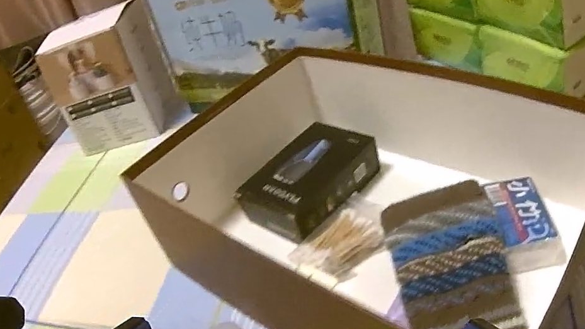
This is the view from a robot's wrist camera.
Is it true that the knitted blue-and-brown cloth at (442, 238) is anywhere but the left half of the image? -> yes
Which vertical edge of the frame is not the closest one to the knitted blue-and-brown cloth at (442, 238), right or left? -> left
